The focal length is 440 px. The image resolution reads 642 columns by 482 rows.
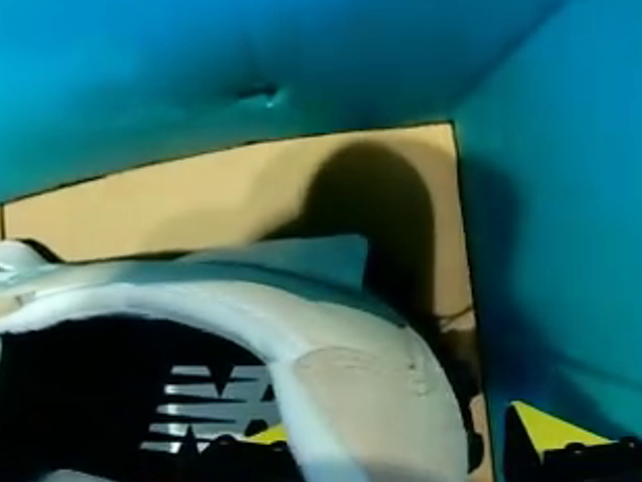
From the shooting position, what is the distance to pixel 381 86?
0.400 feet

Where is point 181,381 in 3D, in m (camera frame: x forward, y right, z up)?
(0.124, -0.044, -0.041)

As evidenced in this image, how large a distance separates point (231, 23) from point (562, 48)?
0.069 meters

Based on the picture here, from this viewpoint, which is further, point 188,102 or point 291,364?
point 188,102

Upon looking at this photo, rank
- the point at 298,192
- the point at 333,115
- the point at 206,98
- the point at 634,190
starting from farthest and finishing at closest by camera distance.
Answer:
1. the point at 298,192
2. the point at 333,115
3. the point at 206,98
4. the point at 634,190

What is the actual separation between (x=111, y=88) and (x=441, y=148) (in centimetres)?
12.3

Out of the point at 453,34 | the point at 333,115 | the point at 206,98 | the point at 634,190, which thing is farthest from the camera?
the point at 333,115

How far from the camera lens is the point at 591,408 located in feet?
0.282

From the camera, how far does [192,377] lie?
0.124 meters

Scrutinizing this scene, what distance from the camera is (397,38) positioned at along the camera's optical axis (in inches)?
3.60

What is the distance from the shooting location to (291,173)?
6.60 inches

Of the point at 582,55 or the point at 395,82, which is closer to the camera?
the point at 582,55

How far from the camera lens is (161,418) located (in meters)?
0.124

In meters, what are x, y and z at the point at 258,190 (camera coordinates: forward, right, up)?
(0.168, -0.024, 0.019)

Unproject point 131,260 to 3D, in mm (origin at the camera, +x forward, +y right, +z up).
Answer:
(169, -79, -8)

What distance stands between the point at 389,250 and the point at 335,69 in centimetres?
8.0

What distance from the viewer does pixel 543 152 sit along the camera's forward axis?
9.6 centimetres

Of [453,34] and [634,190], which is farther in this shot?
[453,34]

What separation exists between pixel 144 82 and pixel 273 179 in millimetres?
77

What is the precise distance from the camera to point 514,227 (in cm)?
12.0

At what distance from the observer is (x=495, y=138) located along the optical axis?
0.407 ft

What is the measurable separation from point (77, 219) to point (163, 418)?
0.095 metres
